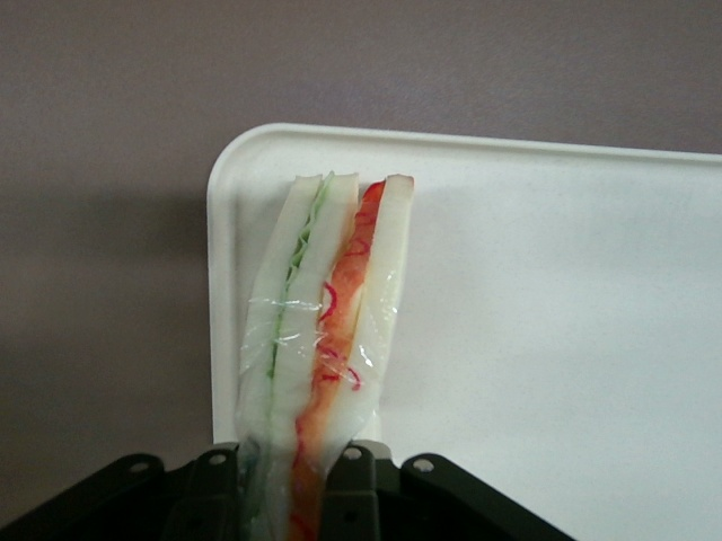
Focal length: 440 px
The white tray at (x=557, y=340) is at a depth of 24 cm.
